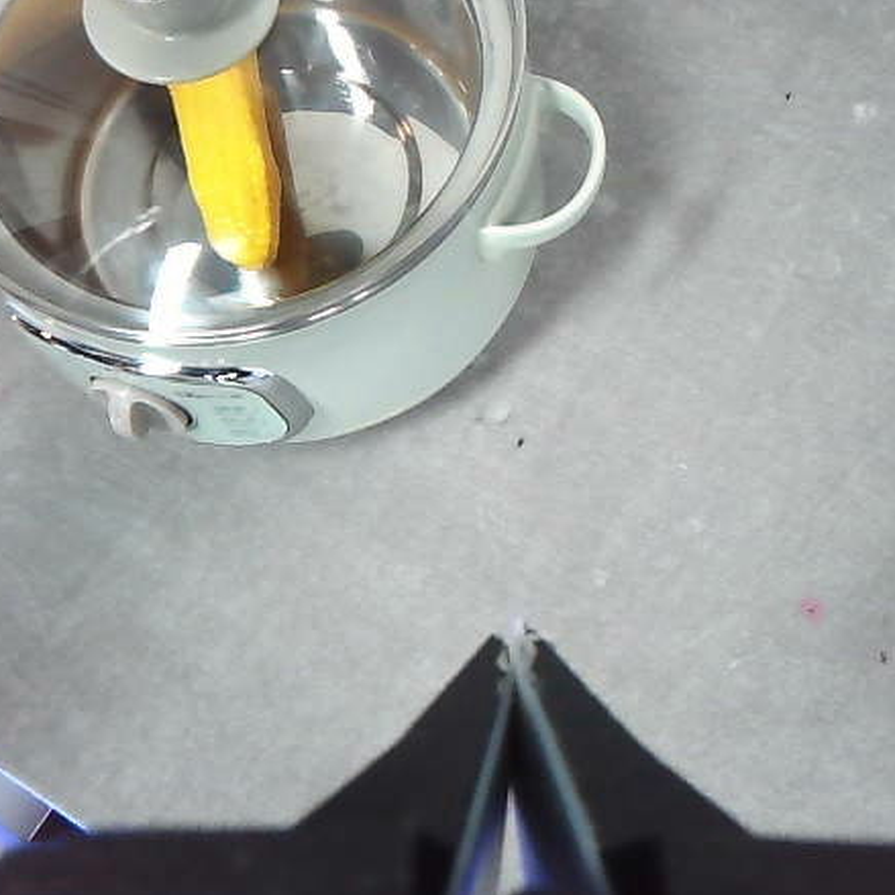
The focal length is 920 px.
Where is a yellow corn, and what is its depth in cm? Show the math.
Position in the image: (233, 170)
Edge pixels: (213, 75), (257, 270)
Size in the image = √((257 - 213)² + (270 - 75)²) = 200 px
Real size ≈ 7.4 cm
Distance from the camera = focal length × real size / size in the image = 920 × 7.4 / 200 = 34.0 cm
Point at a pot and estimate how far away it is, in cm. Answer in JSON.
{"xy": [325, 351], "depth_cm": 34.7}
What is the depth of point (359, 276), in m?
0.325
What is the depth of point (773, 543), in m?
0.438
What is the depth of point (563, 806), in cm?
8.8
